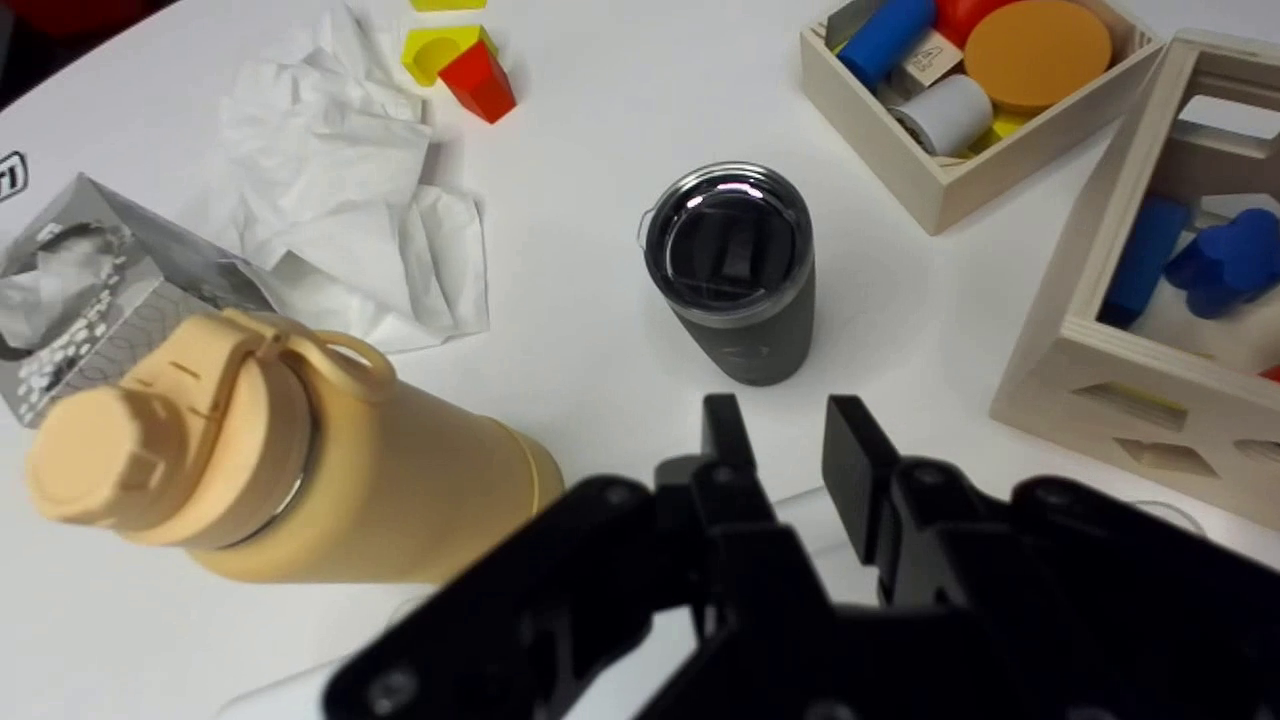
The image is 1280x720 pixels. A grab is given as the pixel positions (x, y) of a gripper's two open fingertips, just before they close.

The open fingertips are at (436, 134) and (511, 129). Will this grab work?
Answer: No

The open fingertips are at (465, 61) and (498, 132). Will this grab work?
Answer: Yes

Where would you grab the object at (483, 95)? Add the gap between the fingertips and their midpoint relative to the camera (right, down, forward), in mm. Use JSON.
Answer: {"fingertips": [[438, 85], [532, 95]], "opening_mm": 78, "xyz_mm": [-114, -194, 522]}

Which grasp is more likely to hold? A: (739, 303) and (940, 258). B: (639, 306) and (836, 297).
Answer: B

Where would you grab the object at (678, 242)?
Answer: [[644, 300], [831, 236]]

